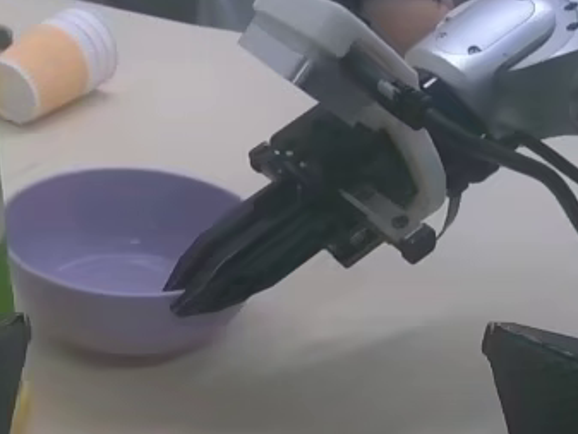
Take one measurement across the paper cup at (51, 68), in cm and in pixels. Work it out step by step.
Physical span ≈ 6.5 cm
Edge pixels: (30, 29), (69, 100)
Span in pixels = √((69 − 30)² + (100 − 29)²) = 81 px
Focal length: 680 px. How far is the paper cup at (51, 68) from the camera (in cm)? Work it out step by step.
Distance from the camera = focal length × physical span ÷ span in pixels = 680 × 6.5 ÷ 81 = 54.6 cm
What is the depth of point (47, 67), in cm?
55.1
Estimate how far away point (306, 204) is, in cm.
28.5
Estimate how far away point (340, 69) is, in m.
0.233
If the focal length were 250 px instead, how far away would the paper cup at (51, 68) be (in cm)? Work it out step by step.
Distance from the camera = focal length × physical span ÷ span in pixels = 250 × 6.5 ÷ 81 = 20.1 cm
